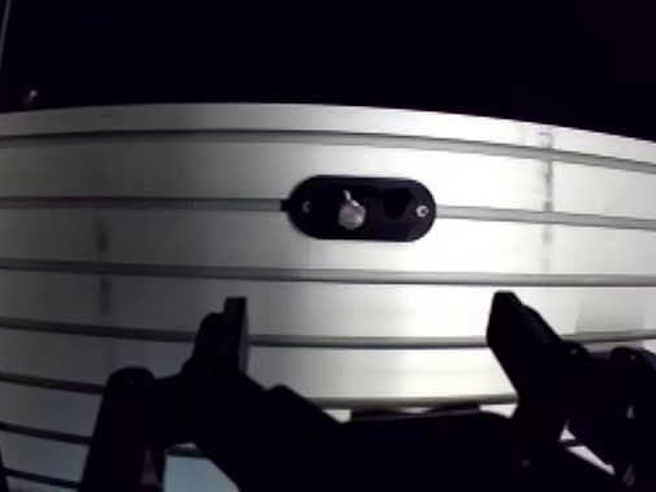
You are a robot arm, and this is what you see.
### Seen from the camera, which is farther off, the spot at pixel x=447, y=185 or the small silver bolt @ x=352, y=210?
the spot at pixel x=447, y=185

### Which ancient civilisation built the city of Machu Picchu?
The Inca civilisation

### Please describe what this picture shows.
The picture shows a gripper's two jaws above a slotted metal surface, on which an oval piece holding a small metallic part is placed.

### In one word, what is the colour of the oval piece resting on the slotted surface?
Black

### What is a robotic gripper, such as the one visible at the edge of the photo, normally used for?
Grasping and moving objects

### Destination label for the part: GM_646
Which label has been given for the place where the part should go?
The part should go to the destination labelled GM_646.

